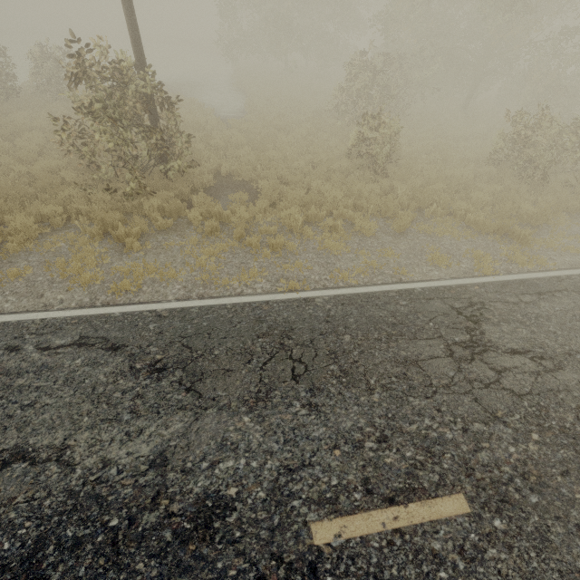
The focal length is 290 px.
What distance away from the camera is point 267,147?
38.9 feet

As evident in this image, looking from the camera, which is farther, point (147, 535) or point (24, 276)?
point (24, 276)

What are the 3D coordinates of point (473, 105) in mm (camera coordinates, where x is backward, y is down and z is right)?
(-19953, -12689, 12627)

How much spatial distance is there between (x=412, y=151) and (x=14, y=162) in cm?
1448

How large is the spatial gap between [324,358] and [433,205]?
637 cm

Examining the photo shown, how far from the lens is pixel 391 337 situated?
4969 millimetres

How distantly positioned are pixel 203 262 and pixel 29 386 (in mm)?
3505

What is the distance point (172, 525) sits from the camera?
9.75 ft

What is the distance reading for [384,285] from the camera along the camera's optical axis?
607 cm

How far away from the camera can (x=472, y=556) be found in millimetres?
2902

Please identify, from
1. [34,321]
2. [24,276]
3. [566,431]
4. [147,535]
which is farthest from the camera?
[24,276]

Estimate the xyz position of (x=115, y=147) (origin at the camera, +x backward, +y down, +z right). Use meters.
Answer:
(-9.01, -4.43, -5.42)

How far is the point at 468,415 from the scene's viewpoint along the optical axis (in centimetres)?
397

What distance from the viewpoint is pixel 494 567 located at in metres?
2.85

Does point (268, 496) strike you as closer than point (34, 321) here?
Yes

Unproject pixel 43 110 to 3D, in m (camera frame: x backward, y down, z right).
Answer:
(-14.95, -9.28, -12.73)

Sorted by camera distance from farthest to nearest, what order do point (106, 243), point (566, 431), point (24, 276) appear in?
point (106, 243) > point (24, 276) > point (566, 431)

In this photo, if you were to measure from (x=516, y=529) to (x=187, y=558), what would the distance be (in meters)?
3.40

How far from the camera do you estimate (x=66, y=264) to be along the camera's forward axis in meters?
6.29

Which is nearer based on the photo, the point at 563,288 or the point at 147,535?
the point at 147,535

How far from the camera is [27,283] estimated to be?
5.86 metres

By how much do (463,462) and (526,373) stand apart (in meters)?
2.01

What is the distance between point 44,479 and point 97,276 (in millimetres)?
3824
